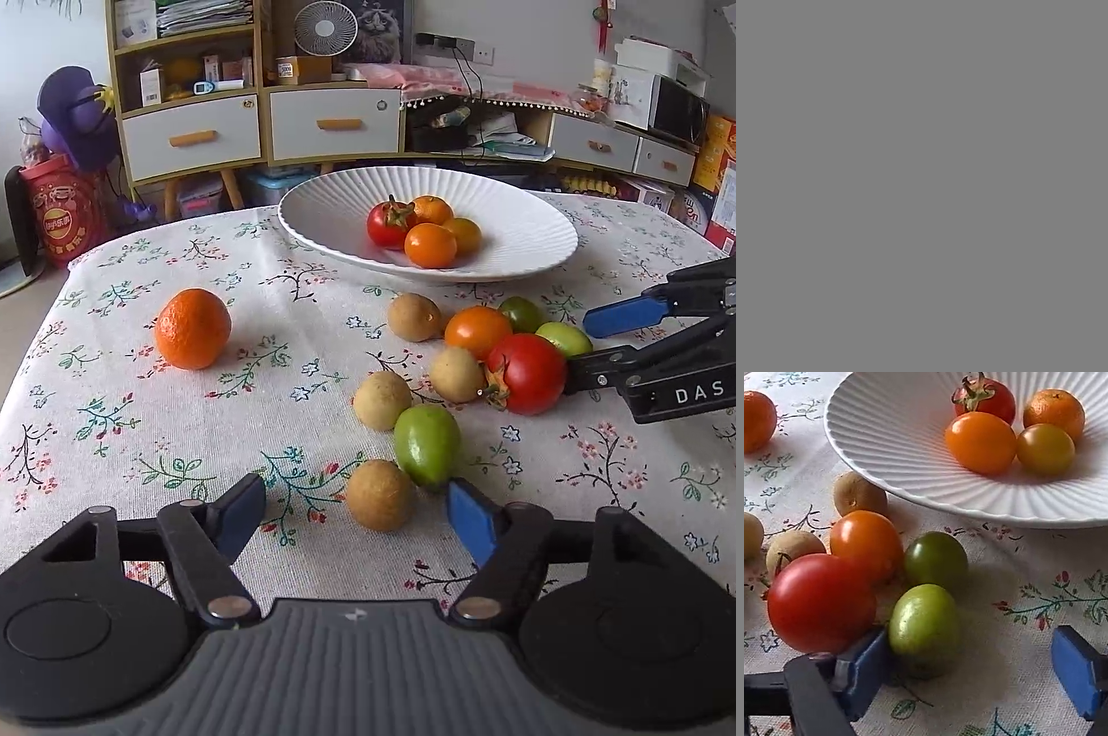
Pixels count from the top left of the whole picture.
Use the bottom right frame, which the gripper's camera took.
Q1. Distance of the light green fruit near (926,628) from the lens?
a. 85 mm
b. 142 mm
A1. b

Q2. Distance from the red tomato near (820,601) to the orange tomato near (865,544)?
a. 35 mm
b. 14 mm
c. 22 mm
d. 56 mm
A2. a

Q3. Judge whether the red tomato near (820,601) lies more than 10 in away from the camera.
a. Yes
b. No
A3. b

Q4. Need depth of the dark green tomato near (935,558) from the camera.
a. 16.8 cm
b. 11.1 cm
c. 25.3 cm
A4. a

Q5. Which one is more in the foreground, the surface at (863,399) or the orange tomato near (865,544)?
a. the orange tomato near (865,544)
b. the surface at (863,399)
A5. a

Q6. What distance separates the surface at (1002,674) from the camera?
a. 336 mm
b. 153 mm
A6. b

